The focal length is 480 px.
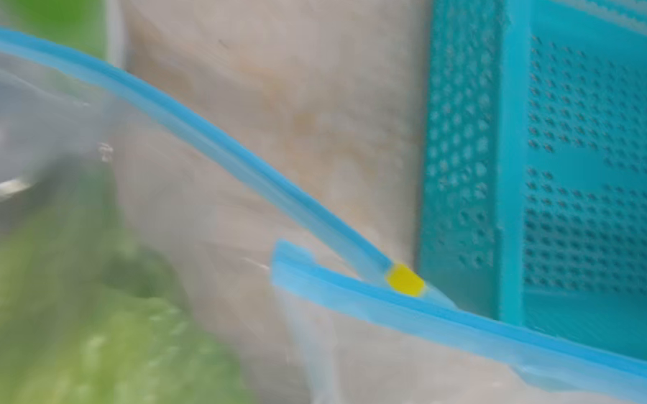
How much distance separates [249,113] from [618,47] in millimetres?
306

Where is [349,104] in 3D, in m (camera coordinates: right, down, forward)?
(0.014, -0.054, 0.304)

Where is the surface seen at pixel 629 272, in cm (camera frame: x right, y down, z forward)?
(22.8, 5.2, 39.9)

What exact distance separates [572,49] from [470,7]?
0.148 meters

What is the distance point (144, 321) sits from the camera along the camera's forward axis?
0.508 feet

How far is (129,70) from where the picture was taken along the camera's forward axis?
9.49 inches

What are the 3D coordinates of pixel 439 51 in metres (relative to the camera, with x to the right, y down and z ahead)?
(0.070, -0.086, 0.324)

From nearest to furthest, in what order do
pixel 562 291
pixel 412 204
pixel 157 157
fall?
pixel 157 157 < pixel 412 204 < pixel 562 291

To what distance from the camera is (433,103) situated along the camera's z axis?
317 mm

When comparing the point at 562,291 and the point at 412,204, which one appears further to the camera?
the point at 562,291

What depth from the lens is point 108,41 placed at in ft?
0.767

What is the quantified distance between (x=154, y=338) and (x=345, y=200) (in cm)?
16.1

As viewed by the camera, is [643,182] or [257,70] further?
[643,182]

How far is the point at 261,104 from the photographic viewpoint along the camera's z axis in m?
0.276

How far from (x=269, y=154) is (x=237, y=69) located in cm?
4.8

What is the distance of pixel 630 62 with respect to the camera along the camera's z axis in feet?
1.391

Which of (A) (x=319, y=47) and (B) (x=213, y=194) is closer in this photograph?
(B) (x=213, y=194)

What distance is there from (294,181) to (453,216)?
0.087 m

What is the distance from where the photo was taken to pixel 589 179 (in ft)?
1.278

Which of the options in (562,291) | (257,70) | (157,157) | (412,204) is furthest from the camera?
(562,291)

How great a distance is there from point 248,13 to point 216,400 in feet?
0.662

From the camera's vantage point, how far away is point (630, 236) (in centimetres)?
40.4

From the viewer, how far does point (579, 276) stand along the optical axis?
375 mm
